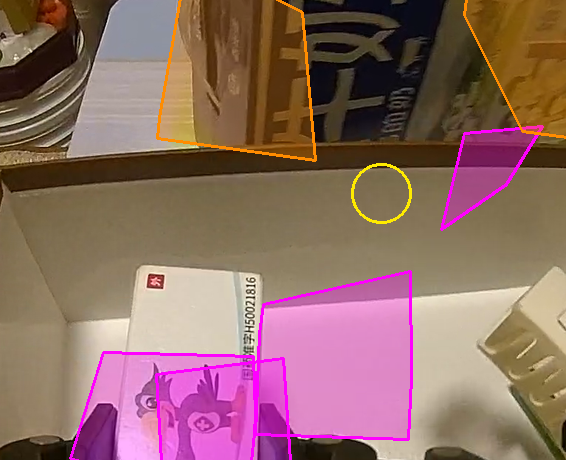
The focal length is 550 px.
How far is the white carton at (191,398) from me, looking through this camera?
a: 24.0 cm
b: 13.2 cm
b
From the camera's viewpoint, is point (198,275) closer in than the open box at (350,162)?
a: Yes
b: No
a
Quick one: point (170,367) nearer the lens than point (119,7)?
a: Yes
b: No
a
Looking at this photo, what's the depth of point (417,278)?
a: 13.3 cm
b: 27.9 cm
b
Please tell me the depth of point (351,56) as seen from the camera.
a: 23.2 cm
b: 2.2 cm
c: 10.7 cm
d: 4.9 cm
a
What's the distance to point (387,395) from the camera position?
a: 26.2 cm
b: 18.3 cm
a
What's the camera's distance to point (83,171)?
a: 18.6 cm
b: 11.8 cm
a
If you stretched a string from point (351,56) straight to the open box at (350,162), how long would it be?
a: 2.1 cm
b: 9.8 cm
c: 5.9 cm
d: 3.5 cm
c
